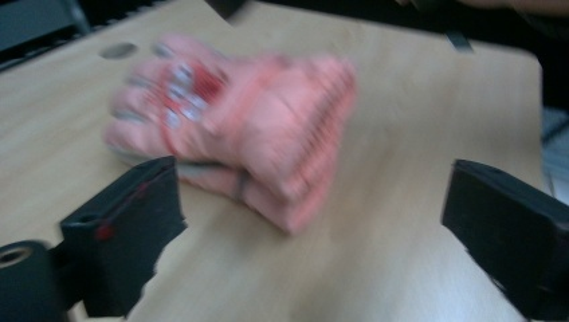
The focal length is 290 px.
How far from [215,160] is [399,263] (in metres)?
0.144

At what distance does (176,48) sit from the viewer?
0.232m

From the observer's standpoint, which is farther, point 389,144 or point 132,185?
point 389,144

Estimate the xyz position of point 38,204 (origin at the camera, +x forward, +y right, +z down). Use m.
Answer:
(0.234, -0.199, 0.035)

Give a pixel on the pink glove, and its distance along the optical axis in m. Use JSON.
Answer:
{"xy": [235, 126], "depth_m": 0.180}

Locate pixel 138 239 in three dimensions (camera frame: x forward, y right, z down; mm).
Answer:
(71, -35, 19)

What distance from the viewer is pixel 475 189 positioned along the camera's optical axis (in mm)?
77

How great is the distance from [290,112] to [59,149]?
0.244 metres

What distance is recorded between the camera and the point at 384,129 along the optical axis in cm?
29.1

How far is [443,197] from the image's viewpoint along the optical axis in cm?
23.2

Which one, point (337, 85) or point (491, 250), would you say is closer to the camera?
point (491, 250)

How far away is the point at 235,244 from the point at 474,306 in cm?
15.6

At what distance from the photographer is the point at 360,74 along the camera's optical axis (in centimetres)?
36.4

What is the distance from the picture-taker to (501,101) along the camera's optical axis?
0.321 meters

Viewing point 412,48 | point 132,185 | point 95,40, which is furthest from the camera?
point 95,40

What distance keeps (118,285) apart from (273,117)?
12.4 centimetres

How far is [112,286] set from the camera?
2.43 inches

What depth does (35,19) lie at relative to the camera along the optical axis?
1299 mm
